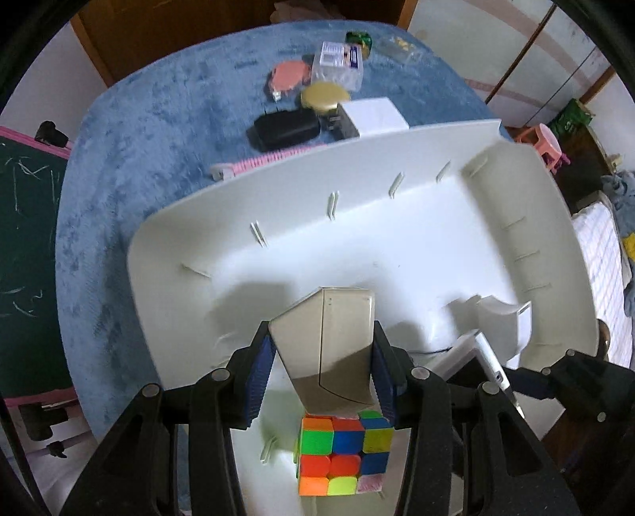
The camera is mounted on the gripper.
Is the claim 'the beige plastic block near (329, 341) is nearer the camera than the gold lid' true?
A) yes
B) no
A) yes
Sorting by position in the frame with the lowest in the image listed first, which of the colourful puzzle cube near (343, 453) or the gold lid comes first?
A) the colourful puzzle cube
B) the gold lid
A) the colourful puzzle cube
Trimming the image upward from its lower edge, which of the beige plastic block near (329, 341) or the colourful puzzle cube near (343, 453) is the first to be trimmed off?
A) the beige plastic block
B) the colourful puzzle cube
B) the colourful puzzle cube
